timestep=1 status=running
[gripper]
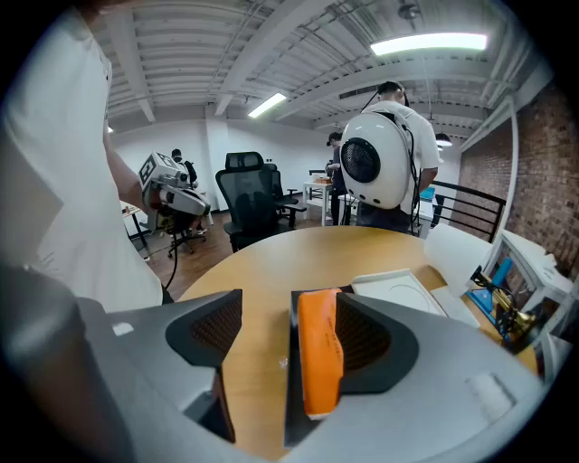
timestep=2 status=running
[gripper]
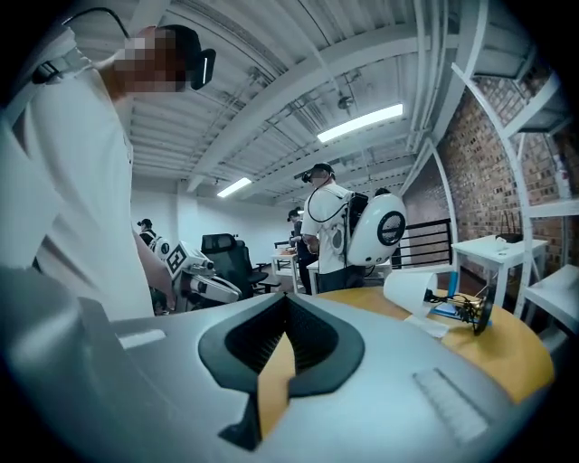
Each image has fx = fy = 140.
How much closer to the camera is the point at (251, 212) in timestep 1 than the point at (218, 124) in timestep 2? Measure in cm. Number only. 53.7
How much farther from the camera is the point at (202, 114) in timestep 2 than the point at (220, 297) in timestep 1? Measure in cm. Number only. 130.1
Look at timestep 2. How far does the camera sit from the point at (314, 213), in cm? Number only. 93.7
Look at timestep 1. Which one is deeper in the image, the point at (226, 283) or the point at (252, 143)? point at (252, 143)
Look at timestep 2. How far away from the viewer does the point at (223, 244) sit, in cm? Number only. 116.8
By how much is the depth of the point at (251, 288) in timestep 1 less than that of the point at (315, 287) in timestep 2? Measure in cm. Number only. 109.4
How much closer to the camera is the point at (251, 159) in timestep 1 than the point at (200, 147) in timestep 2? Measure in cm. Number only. 97.7
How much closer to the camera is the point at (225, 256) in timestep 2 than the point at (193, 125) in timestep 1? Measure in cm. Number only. 150.0
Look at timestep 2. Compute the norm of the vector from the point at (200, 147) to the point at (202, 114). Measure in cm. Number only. 81.6
